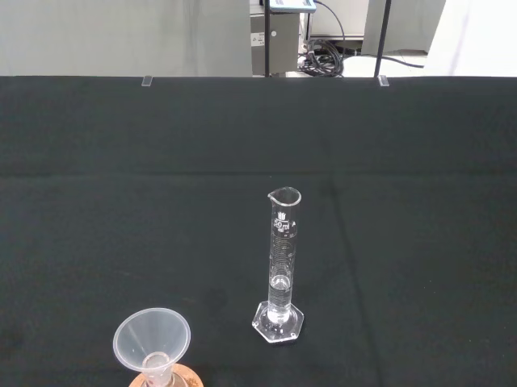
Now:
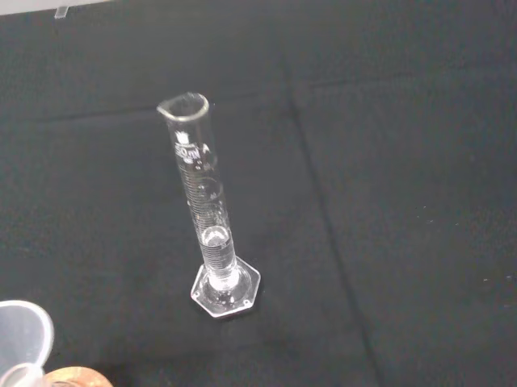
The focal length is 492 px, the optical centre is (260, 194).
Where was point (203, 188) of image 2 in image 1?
[284, 248]
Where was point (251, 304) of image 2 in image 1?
[296, 336]
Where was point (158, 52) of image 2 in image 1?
[227, 127]
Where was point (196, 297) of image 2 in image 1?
[256, 326]
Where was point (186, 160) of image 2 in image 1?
[279, 230]
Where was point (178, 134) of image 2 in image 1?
[279, 213]
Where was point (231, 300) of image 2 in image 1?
[281, 331]
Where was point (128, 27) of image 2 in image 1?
[203, 102]
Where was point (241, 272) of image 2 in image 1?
[291, 312]
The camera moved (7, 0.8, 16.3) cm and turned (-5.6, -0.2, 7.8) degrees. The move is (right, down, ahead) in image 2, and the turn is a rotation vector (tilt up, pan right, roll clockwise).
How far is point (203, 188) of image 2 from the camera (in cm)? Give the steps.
Match in image 1: (284, 248)
Lens distortion: small
Corrected for the turn = (284, 248) rotated by (5.6, 0.2, -7.8) degrees = (289, 196)
Disparity in x = 289 - 203 = 86 px
Pixels from centre = 289 - 260 = 29 px
Depth = (focal length * move right - pixels from centre * move ahead) / disparity = (492 * 7 - 29 * 16.3) / 86 = (3444 - 472.7) / 86 = 2971.3 / 86 = 34.6 cm
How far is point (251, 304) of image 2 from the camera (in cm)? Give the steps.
Match in image 1: (296, 336)
Lens distortion: small
Corrected for the turn = (296, 336) rotated by (5.6, 0.2, -7.8) degrees = (312, 279)
Disparity in x = 312 - 251 = 61 px
Pixels from centre = 312 - 260 = 52 px
Depth = (focal length * move right - pixels from centre * move ahead) / disparity = (492 * 7 - 52 * 16.3) / 61 = (3444 - 847.6) / 61 = 2596.4 / 61 = 42.6 cm
